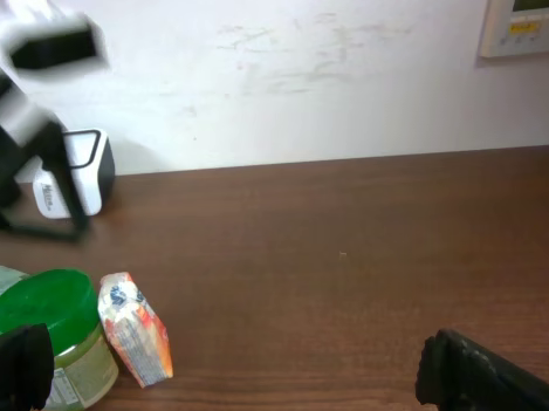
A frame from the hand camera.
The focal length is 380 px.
Input: If you cut the picture in two and binned the half without the green lid, which half, left or right, did you bin?
Output: right
Input: To put the green lid dead centre, is aiming the camera a bit more to the right the correct fix?
Output: no
